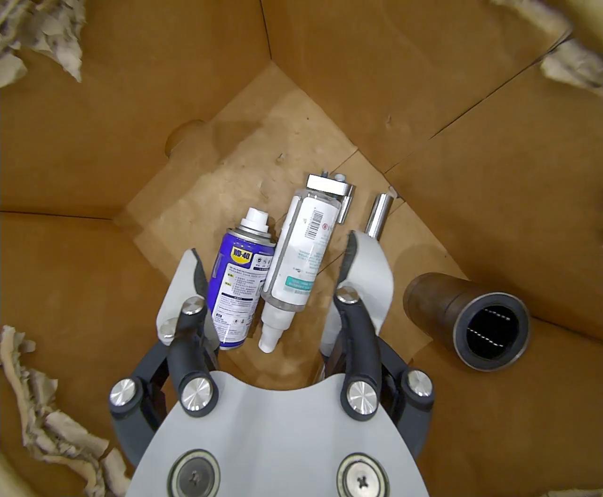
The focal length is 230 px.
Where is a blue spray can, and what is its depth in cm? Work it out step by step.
Position in the image: (240, 286)
Edges: (212, 270), (261, 286)
Size in pixels = sqrt((261 - 212)**2 + (286 - 270)**2) = 52 px
Real size ~ 4.0 cm
Depth = focal length * real size / size in pixels = 230 * 4.0 / 52 = 17.7 cm
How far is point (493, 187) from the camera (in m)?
0.107
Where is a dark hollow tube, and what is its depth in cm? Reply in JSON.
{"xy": [464, 316], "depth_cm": 12.9}
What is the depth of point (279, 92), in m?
0.205
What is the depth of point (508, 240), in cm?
12.2
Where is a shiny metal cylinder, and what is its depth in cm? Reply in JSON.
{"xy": [379, 214], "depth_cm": 19.2}
